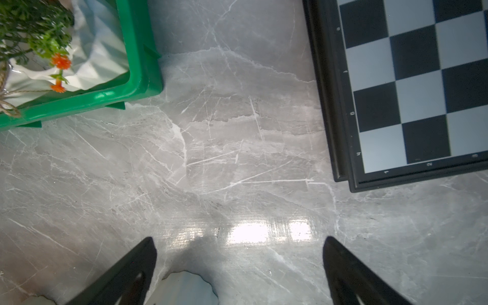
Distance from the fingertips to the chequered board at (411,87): 19.0 cm.
